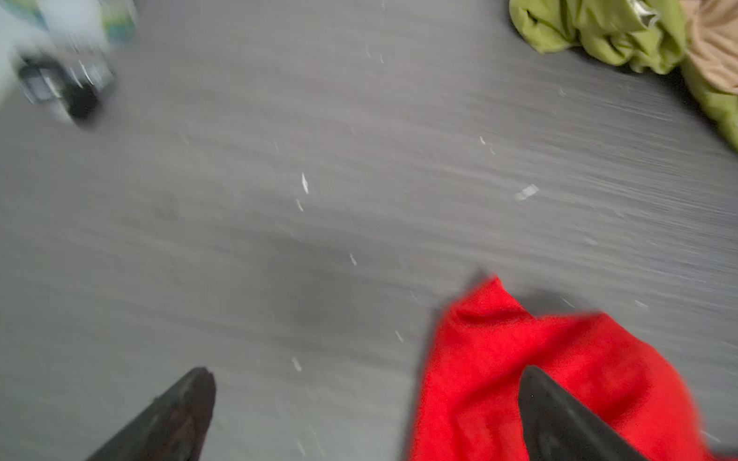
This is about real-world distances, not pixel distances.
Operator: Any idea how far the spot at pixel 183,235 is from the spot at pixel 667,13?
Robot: 422 mm.
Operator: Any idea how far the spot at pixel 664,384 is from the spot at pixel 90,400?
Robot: 325 mm.
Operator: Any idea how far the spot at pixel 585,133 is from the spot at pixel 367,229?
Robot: 234 mm.
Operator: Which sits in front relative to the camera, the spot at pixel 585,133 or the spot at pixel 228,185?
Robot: The spot at pixel 228,185.
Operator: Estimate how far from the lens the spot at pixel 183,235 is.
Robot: 220 mm.
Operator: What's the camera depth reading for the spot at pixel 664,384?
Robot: 185 mm.
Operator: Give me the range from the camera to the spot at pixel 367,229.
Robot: 240 mm.
